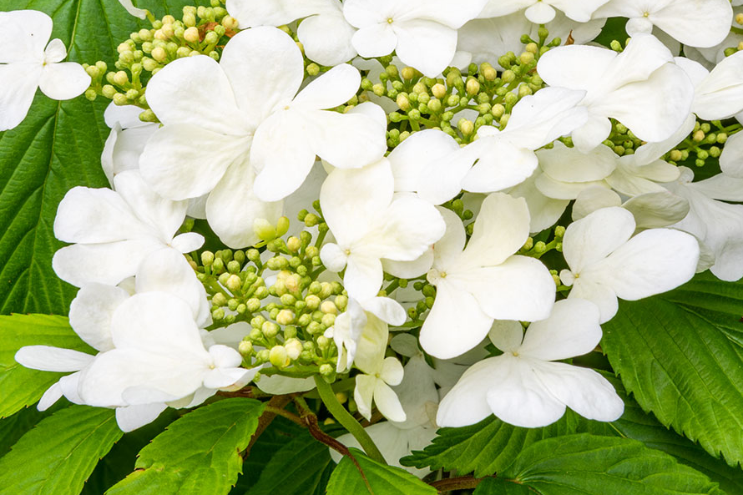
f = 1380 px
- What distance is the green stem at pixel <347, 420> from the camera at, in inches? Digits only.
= 9.6
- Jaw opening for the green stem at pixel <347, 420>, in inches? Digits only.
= 0.1
